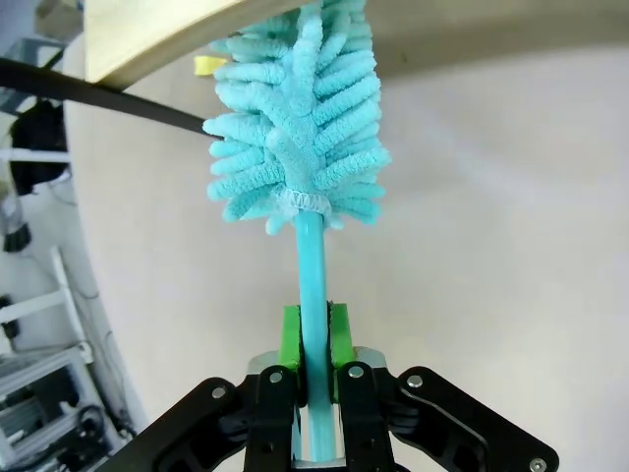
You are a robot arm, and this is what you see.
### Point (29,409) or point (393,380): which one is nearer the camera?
Point (393,380).

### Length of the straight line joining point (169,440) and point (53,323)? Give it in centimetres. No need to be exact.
206 cm.

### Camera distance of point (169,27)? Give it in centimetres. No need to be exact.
8 cm.

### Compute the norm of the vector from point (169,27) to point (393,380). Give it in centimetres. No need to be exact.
13 cm.

